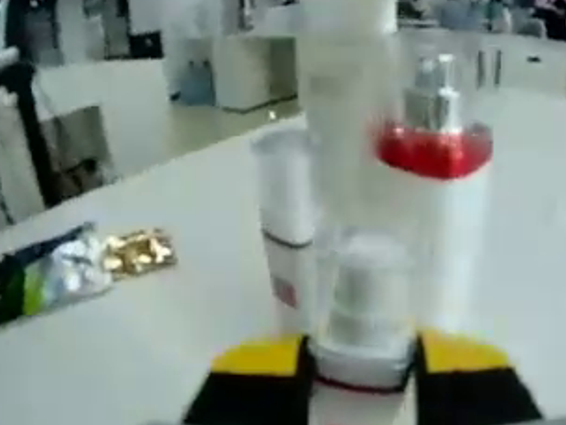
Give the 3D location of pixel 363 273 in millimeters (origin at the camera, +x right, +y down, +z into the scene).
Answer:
(19, 15, 90)

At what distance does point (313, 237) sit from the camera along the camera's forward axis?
16.5cm

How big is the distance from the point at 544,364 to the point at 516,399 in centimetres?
14.2

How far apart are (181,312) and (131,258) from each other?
0.088 metres

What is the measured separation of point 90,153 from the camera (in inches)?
74.86

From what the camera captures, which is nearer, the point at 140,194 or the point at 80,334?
the point at 80,334

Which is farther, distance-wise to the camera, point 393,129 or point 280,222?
point 280,222

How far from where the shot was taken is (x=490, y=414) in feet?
0.215

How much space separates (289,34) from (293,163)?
3.133m

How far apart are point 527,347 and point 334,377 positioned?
15.6cm

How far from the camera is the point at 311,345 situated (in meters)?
0.102

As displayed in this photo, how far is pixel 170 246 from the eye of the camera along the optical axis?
0.327m

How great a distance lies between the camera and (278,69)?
3529 mm

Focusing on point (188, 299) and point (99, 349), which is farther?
point (188, 299)

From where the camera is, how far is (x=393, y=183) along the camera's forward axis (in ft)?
0.432

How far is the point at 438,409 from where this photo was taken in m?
0.072

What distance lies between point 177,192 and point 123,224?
7.9 cm

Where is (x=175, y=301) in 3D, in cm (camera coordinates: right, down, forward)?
(-7.7, 6.3, 26.6)

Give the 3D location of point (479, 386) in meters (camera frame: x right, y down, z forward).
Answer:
(0.043, 0.043, 0.076)

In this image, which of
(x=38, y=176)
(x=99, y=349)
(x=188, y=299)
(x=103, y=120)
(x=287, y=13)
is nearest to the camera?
(x=99, y=349)

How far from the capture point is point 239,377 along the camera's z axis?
9.2 cm

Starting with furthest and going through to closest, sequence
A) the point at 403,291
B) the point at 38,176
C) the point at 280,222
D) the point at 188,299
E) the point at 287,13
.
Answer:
the point at 287,13
the point at 38,176
the point at 188,299
the point at 280,222
the point at 403,291
